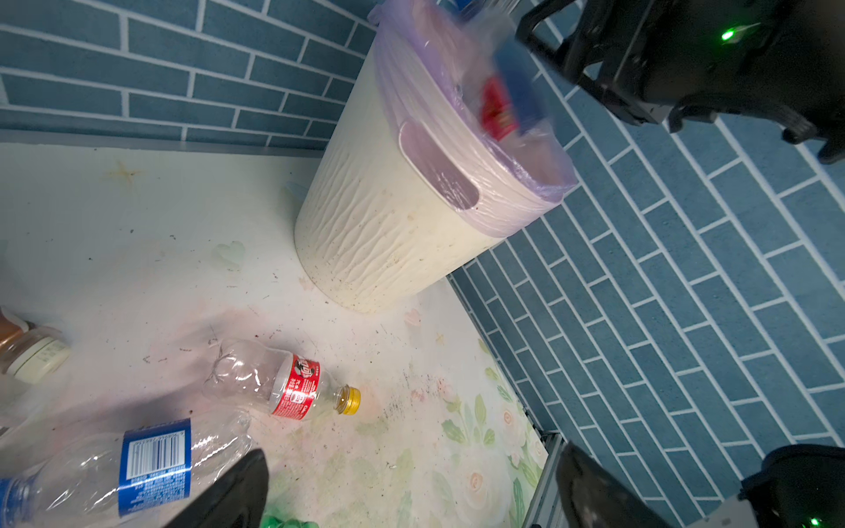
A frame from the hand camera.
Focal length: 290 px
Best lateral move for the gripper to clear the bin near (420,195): left.
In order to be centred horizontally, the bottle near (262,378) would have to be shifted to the right.
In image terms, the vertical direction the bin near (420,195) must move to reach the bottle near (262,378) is down.
